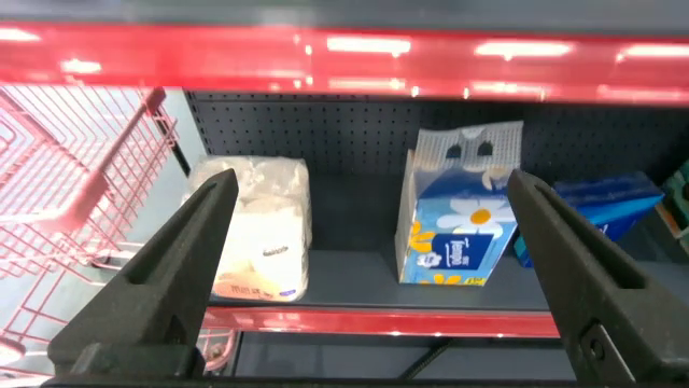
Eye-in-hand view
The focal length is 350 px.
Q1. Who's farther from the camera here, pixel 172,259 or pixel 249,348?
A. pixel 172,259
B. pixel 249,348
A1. B

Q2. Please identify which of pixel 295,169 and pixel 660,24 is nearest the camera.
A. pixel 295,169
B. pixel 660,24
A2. B

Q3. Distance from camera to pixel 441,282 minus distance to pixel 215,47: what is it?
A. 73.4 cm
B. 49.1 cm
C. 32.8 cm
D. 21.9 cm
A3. C

